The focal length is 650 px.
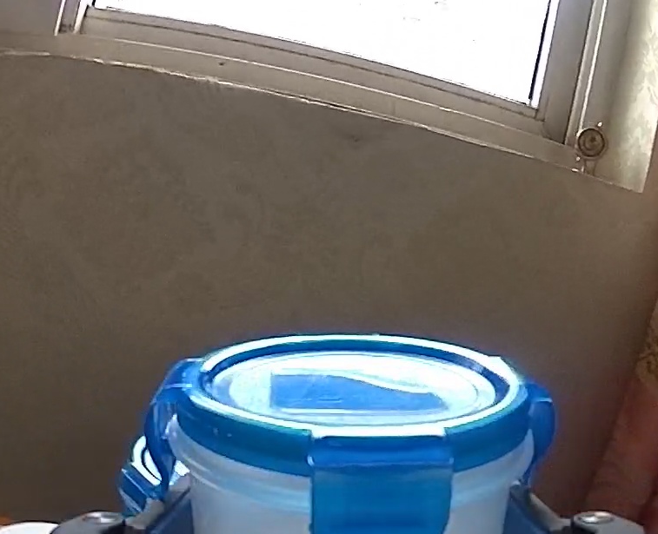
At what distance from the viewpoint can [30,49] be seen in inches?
24.88

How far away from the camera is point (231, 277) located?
65.0 cm

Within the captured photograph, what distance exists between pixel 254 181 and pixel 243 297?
0.388ft

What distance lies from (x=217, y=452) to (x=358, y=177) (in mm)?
573

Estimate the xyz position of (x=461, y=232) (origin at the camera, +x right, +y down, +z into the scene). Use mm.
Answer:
(144, -39, 694)

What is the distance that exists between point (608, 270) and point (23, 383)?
2.240ft

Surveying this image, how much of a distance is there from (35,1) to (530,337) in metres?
0.692

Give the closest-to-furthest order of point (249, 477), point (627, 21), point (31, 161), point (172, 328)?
point (249, 477) < point (31, 161) < point (172, 328) < point (627, 21)

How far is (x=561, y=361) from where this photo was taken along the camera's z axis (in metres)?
0.749

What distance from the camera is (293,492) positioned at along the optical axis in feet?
0.312

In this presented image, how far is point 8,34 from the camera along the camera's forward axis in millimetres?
630

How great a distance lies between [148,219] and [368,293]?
0.240 metres

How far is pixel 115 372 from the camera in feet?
2.100

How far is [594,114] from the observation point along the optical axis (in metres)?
0.803

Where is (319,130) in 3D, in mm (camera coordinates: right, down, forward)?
(-10, -137, 641)

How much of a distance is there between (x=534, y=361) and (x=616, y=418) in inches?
6.25

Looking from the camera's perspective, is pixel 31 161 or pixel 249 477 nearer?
pixel 249 477

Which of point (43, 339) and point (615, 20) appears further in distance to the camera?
point (615, 20)

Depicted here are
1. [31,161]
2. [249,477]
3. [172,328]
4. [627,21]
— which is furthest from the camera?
[627,21]

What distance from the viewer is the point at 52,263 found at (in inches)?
23.92

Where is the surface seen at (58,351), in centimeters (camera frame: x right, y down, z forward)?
(-27.9, 8.2, 62.3)

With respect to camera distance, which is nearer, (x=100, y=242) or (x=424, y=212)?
(x=100, y=242)

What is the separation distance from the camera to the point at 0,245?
59.3 centimetres
